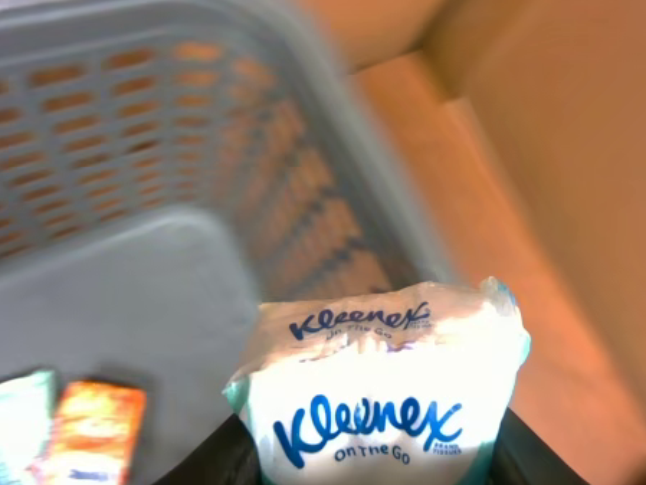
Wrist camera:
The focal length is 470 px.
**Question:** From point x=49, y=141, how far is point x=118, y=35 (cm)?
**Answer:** 9.3

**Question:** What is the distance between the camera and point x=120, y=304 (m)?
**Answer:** 0.432

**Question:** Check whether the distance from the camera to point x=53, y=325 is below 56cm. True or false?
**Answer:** true

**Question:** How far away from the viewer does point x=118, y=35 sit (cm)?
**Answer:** 25.1

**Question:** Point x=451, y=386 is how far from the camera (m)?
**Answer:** 0.066

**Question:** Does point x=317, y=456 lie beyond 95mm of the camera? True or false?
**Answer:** false

